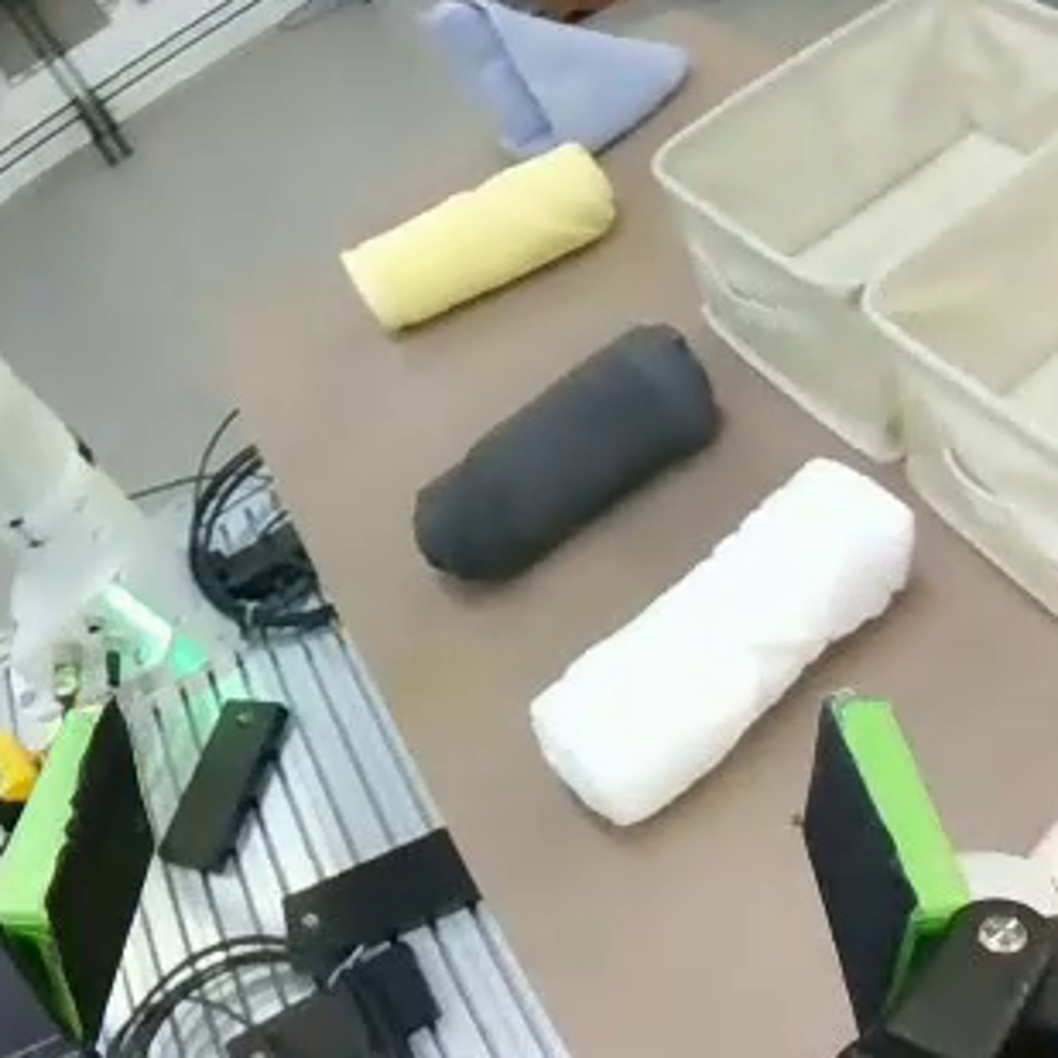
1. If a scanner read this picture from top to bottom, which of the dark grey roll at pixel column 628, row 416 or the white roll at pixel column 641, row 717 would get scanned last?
the white roll
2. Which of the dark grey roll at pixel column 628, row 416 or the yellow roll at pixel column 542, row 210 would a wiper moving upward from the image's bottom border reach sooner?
the dark grey roll
